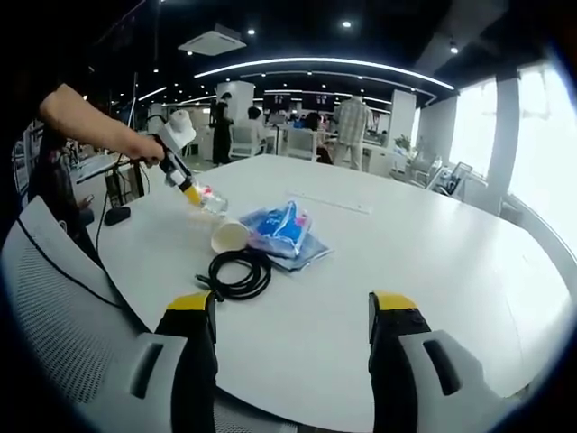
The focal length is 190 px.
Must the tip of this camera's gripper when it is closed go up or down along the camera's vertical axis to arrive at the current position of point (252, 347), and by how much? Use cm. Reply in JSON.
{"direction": "down", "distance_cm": 11.4}

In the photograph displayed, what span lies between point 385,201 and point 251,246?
0.57m

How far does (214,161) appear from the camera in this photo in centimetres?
362.5

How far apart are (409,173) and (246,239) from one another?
2.89m

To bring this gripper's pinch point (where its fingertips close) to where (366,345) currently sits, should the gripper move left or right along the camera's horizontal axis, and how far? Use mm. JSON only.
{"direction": "right", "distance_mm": 89}

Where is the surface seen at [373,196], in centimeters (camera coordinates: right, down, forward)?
(33.6, -6.7, 73.0)

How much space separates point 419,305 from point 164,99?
7.46 meters

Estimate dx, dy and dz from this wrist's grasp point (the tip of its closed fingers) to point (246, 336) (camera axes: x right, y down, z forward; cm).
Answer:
(-7.0, 10.6, 7.9)

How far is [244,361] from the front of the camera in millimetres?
172

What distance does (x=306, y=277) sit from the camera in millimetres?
318

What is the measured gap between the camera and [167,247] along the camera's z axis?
0.34 metres

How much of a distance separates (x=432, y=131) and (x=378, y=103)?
1.92 metres

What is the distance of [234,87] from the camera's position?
480.8 centimetres

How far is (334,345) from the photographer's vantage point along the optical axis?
0.20 meters

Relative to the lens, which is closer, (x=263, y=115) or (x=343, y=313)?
(x=343, y=313)

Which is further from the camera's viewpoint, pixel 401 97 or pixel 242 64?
pixel 401 97

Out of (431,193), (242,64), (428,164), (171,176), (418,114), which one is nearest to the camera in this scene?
(171,176)

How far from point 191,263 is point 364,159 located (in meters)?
3.21

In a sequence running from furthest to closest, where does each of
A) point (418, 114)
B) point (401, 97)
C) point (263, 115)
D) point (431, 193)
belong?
point (418, 114) → point (401, 97) → point (263, 115) → point (431, 193)

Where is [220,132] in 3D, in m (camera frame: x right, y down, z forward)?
(-1.392, -1.575, 3.316)

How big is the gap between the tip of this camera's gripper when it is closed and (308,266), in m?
0.22

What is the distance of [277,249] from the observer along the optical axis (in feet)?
1.12

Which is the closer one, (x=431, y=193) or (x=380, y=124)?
(x=431, y=193)

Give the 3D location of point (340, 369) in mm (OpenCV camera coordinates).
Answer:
(59, 190, 167)

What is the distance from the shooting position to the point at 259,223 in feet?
1.45

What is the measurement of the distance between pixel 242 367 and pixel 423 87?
6006 mm

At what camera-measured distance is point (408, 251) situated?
401mm
